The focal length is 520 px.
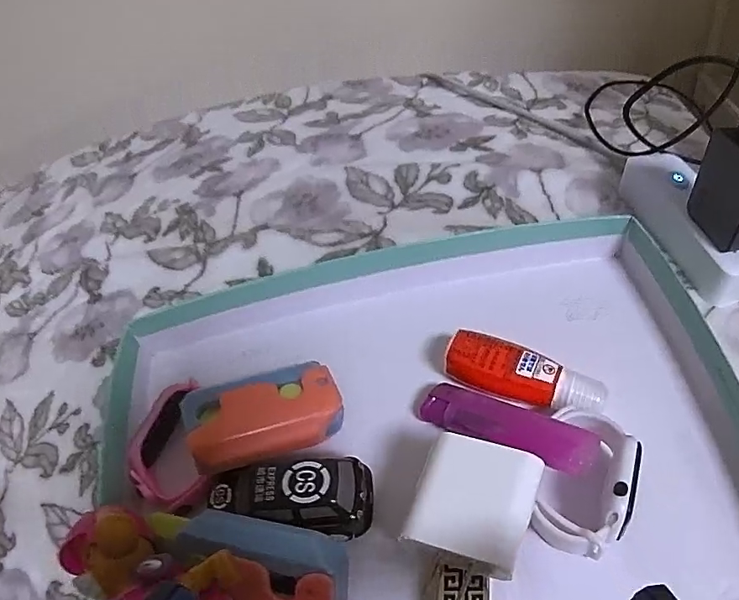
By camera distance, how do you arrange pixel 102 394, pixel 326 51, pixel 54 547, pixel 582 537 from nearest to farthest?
pixel 582 537, pixel 54 547, pixel 102 394, pixel 326 51

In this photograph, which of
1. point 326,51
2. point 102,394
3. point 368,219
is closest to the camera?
point 102,394

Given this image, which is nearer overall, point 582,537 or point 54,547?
point 582,537

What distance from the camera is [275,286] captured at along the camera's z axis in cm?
27.4

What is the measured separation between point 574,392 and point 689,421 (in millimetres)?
66

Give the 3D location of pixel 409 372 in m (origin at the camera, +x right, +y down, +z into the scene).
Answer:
(0.020, 0.035, 0.251)

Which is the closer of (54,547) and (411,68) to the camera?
(54,547)

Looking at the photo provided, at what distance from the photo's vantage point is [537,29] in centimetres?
48.1

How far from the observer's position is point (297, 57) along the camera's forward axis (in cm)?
50.3

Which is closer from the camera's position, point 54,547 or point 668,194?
point 54,547

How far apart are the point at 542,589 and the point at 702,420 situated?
118 mm

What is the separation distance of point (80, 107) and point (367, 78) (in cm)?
33.1

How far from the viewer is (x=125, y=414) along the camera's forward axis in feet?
0.797

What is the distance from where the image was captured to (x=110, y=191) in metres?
0.442

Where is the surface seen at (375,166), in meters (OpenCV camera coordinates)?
(0.003, -0.100, 0.377)

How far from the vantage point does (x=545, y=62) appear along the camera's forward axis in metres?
0.505

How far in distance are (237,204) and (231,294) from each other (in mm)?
127

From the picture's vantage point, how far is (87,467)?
24.8 centimetres

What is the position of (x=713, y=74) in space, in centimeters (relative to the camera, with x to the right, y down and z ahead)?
(37.7, -29.4, 46.5)

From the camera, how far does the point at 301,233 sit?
1.101 feet

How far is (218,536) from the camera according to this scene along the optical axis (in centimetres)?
17.4

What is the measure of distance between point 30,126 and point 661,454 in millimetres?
705

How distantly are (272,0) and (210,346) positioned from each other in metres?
0.382
